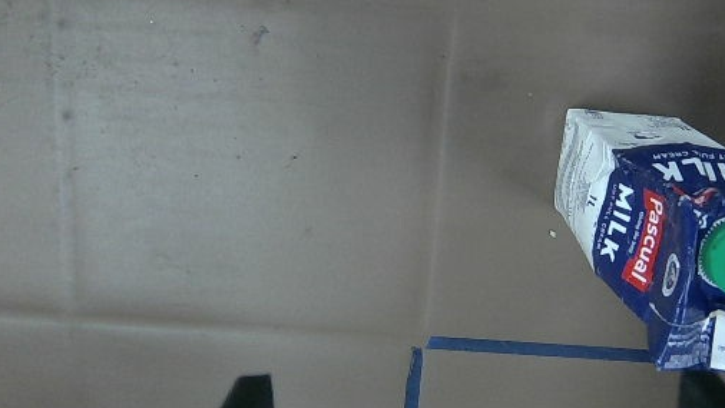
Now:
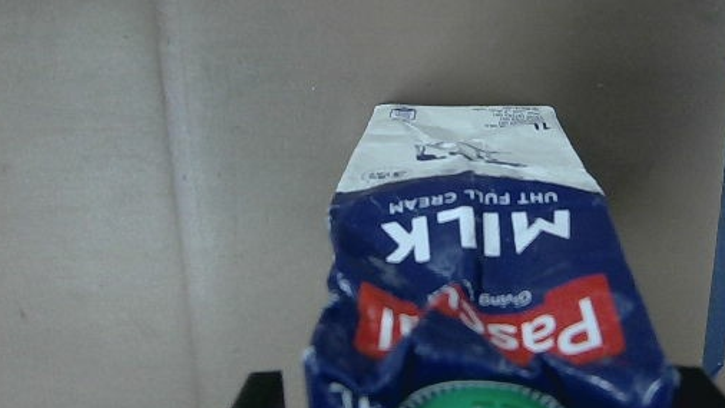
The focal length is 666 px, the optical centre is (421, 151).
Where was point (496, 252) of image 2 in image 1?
[714, 179]
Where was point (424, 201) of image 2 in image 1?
[671, 154]
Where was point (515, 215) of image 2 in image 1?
[719, 164]
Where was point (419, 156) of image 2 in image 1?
[636, 137]
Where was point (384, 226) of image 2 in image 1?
[653, 165]
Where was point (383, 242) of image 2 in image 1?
[656, 172]
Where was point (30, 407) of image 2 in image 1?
[296, 297]
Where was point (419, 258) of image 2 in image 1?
[677, 179]
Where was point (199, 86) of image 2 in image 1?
[458, 86]
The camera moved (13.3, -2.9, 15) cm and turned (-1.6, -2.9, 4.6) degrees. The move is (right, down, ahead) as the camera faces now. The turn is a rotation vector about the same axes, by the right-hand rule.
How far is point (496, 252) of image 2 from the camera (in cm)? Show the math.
Match in image 1: (714, 179)
Lens distortion: small
Corrected for the turn = (714, 179) rotated by (1.6, 2.9, -4.6) degrees = (756, 135)
Disparity in x = 756 − 496 = 260 px
Pixels from centre = 756 − 421 = 335 px
Depth = (focal length × move right − pixels from centre × move ahead) ÷ disparity = (666 × 13.3 − 335 × 15) ÷ 260 = (8857.8 − 5025) ÷ 260 = 3832.8 ÷ 260 = 14.7 cm
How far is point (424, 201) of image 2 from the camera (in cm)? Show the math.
Match in image 1: (671, 154)
Lens distortion: small
Corrected for the turn = (671, 154) rotated by (1.6, 2.9, -4.6) degrees = (709, 113)
Disparity in x = 709 − 424 = 285 px
Pixels from centre = 709 − 421 = 288 px
Depth = (focal length × move right − pixels from centre × move ahead) ÷ disparity = (666 × 13.3 − 288 × 15) ÷ 285 = (8857.8 − 4320) ÷ 285 = 4537.8 ÷ 285 = 15.9 cm
